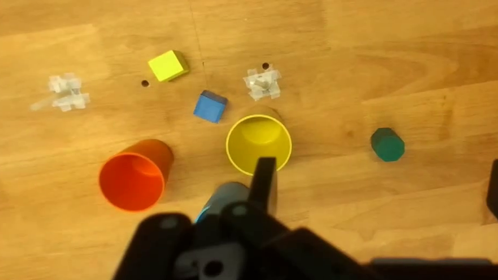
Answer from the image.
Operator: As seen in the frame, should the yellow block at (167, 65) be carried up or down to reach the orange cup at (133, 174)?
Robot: down
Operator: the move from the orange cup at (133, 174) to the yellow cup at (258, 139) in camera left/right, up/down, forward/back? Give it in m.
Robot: 0.168 right, 0.047 up, 0.015 forward
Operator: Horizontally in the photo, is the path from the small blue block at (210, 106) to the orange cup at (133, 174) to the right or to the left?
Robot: left
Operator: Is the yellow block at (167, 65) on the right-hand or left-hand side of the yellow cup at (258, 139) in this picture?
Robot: left
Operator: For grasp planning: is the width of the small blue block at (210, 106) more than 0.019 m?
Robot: yes
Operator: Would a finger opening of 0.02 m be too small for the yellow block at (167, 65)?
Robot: yes
